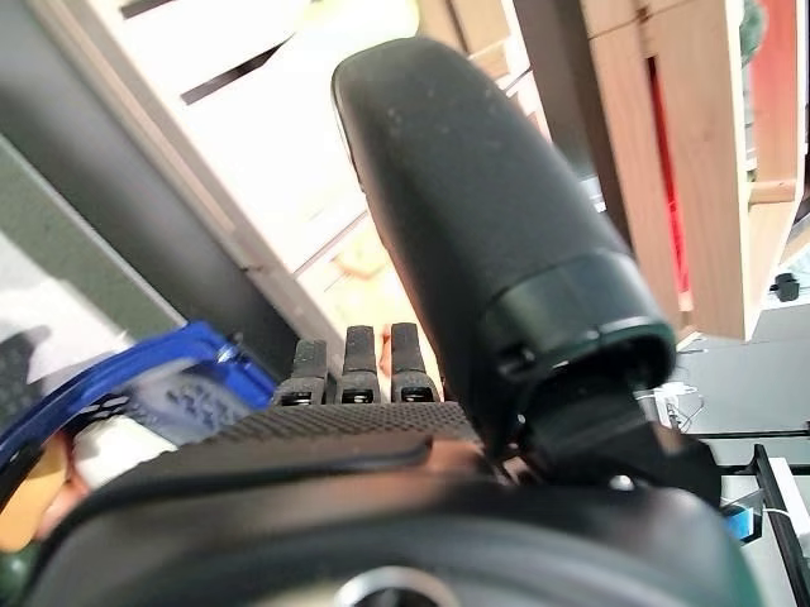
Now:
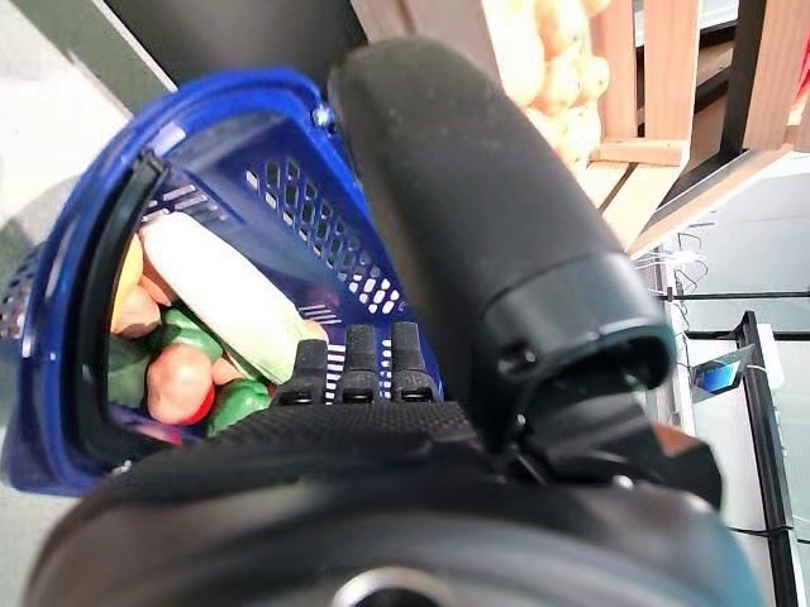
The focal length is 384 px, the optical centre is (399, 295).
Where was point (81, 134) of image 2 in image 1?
[54, 340]
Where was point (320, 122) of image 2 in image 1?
[224, 357]
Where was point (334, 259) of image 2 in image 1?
hidden
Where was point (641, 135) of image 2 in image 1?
hidden
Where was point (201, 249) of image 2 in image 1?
[131, 449]
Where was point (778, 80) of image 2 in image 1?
[663, 278]
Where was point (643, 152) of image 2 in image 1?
hidden
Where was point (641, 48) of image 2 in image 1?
hidden
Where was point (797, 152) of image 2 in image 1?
[702, 334]
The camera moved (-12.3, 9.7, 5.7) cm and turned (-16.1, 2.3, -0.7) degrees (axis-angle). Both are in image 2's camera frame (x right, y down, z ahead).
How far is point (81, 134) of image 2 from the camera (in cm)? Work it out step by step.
Same point in image 1: (54, 340)
Lens distortion: small
Corrected for the turn = (54, 340) rotated by (16.1, -2.3, 0.7) degrees = (22, 226)
Parallax in y = 226 - 134 = 92 px
Pixels from centre = 226 - 295 = -69 px
Depth = (focal length · move down - pixels from centre · move ahead) / parallax = (384 · 9.7 - (-69) · 5.7) / 92 = (3724.8 - (-393.3)) / 92 = 4118.1 / 92 = 44.8 cm
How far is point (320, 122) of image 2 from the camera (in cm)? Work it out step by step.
Same point in image 1: (224, 357)
Lens distortion: small
Corrected for the turn = (224, 357) rotated by (16.1, -2.3, 0.7) degrees = (206, 246)
Parallax in y = 246 - 122 = 124 px
Pixels from centre = 246 - 295 = -49 px
Depth = (focal length · move down - pixels from centre · move ahead) / parallax = (384 · 9.7 - (-49) · 5.7) / 124 = (3724.8 - (-279.3)) / 124 = 4004.1 / 124 = 32.3 cm
